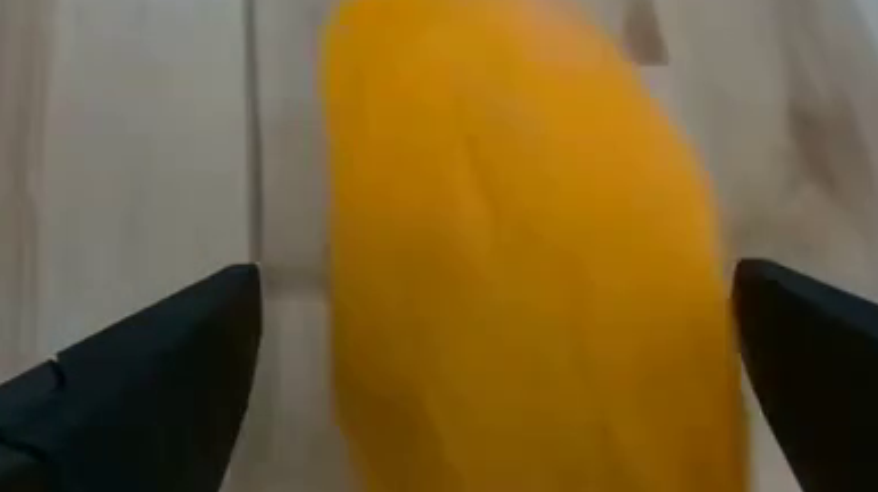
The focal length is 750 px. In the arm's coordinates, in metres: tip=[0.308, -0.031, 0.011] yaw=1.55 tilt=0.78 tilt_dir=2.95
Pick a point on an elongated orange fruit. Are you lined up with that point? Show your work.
Elongated orange fruit: pixel (518, 294)
Where the gripper would land if lowered straight down: (517, 301)
Gap right in the picture ≈ -0.006 m
Gap up in the picture ≈ -0.005 m
Picture right, in the arm's axes = (cos(yaw), sin(yaw)) = (cos(1.55), sin(1.55)) = (0.021, 1.000)
Picture up, in the arm's axes = (-sin(yaw), cos(yaw)) = (-1.000, 0.021)
Move = gap right × picture right + gap up × picture up = -0.006 × (0.021, 1.000) + (-0.005) × (-1.000, 0.021) = (0.005, -0.006) m
Goal = tip + move = (0.308, -0.031) + (0.005, -0.006) = (0.313, -0.037) m
Length of the move = √(0.005² + (-0.006)²) = 0.008 m
Lined up (within 0.02 m)? 0.008 < 0.02, so yes
